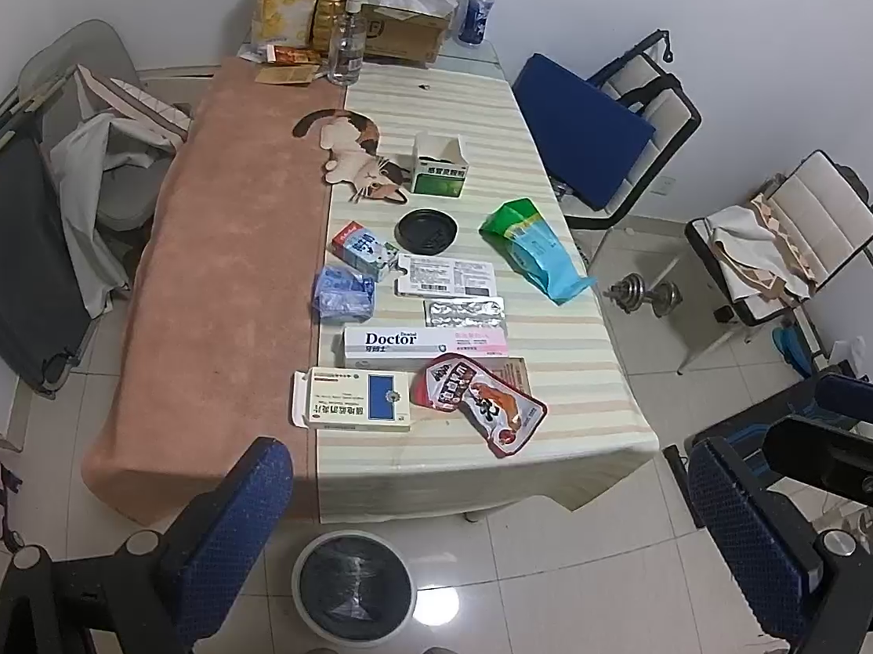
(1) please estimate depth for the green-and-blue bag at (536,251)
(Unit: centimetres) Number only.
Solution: 75.0
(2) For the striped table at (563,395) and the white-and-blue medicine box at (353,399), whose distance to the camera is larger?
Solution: striped table
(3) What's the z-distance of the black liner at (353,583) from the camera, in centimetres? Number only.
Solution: 96.5
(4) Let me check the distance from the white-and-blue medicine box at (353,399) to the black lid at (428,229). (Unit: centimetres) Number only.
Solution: 31.5
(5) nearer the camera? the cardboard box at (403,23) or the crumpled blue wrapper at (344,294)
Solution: crumpled blue wrapper
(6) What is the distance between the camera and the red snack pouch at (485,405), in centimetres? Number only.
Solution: 60.6
